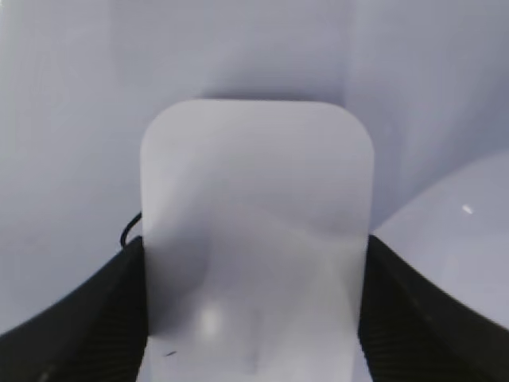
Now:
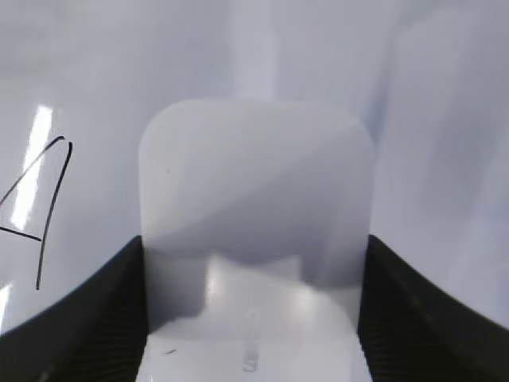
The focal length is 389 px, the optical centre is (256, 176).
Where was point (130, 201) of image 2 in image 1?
[119, 199]
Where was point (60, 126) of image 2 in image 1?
out of view
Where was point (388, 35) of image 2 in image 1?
out of view
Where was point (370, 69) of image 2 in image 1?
out of view
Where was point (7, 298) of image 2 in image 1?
out of view
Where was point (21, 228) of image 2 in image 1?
out of view
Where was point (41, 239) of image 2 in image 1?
out of view
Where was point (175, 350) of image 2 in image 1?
moved
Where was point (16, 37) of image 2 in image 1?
out of view
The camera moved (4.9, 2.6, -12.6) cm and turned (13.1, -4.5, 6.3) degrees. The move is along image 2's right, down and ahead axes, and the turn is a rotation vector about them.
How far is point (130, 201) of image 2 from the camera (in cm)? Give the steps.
Same point in image 1: (119, 199)
Lens distortion: small
Without the rotation = (119, 199) rotated by (-13.1, 4.5, -6.3) degrees = (156, 303)
Shift in y = 303 − 201 = 102 px
Pixels from centre = 303 − 176 = 127 px
Depth = (focal length × move down − pixels from centre × move ahead) ÷ shift = (389 × 2.6 − 127 × (-12.6)) ÷ 102 = (1011.4 − (-1600.2)) ÷ 102 = 2611.6 ÷ 102 = 25.6 cm
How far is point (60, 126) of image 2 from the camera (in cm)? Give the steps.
Same point in image 1: out of view, so can't triangulate
Depth by eye ≈ 25.2 cm
